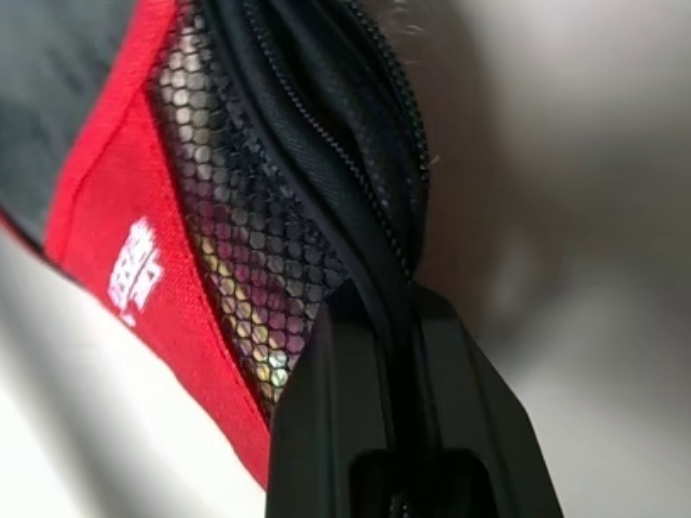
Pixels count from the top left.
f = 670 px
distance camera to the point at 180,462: 12 inches
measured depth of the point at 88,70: 9 inches
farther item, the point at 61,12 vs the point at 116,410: the point at 116,410
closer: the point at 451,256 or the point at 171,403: the point at 451,256
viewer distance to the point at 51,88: 9 inches
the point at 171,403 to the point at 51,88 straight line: 5 inches
